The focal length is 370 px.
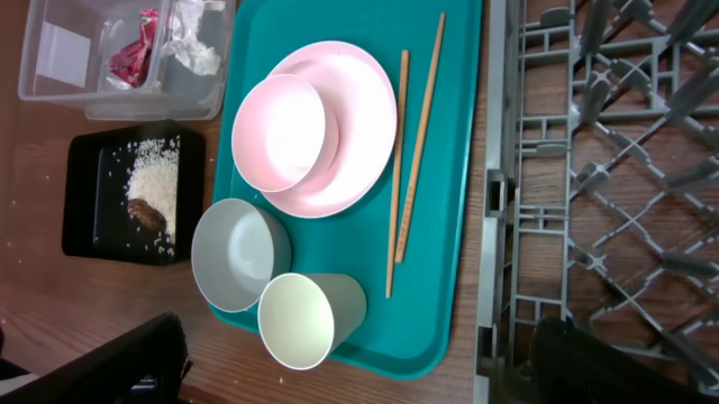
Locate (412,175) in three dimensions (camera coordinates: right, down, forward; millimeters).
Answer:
(53, -23, 341)

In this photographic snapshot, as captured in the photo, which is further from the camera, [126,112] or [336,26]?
[126,112]

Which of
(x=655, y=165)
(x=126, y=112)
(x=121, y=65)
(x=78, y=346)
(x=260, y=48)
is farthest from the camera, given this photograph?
(x=78, y=346)

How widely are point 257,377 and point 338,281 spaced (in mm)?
184

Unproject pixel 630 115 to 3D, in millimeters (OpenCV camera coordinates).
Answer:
(197, -61, 259)

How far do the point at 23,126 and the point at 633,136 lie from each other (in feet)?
3.329

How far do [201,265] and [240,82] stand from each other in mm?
230

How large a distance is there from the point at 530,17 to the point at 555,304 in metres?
0.237

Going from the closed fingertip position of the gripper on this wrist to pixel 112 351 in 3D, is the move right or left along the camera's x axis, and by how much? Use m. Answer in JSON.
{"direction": "left", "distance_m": 0.047}

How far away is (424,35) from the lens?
352 millimetres

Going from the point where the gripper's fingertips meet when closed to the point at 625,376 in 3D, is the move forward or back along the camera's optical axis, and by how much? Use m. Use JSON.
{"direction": "back", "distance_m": 0.031}

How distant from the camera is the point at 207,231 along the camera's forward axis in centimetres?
41.6

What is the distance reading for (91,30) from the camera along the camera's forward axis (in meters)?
0.587

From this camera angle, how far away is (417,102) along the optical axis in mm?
349

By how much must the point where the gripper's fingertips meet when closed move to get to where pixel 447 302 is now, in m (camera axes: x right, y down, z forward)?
(0.078, 0.052, 0.215)

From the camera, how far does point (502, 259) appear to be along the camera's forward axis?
23.6 cm

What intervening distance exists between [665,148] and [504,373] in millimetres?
204

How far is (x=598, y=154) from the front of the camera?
10.95 inches

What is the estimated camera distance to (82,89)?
1.924 feet

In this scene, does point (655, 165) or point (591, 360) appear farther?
point (655, 165)

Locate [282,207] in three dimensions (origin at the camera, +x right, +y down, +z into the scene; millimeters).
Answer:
(-78, 7, 389)

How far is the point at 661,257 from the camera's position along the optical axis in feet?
0.835

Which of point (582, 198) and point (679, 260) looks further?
point (582, 198)

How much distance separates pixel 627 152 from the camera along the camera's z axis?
25.8cm

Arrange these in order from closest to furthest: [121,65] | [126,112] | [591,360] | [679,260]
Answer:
[591,360], [679,260], [121,65], [126,112]

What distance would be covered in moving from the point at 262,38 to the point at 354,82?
0.161 metres

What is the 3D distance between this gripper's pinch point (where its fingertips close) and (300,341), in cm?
24.4
